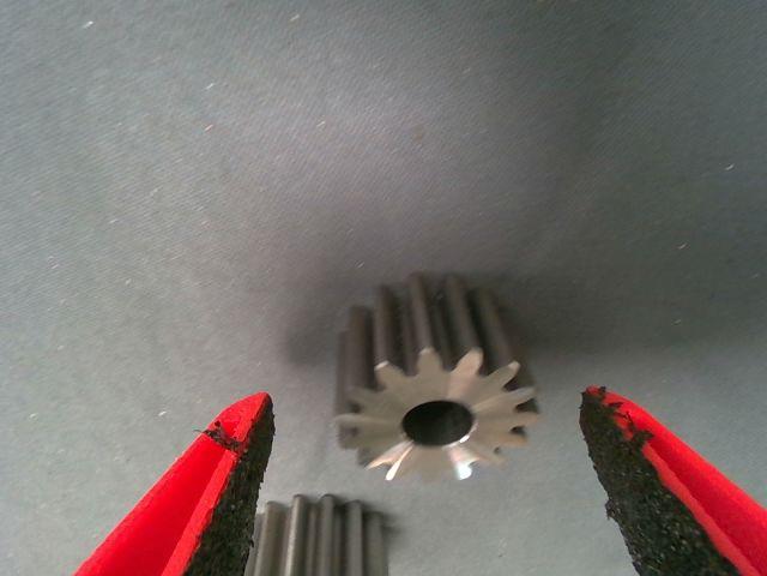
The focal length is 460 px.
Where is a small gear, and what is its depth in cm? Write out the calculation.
Position in the image: (427, 420)
Edges: (436, 292), (436, 478)
Span in the image = 478 − 292 = 186 px
Physical span ≈ 4.1 cm
Depth = focal length × physical span ÷ span in the image = 460 × 4.1 ÷ 186 = 10.1 cm
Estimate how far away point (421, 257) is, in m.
0.10
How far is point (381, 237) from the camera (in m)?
0.10
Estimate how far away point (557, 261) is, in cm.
10.2
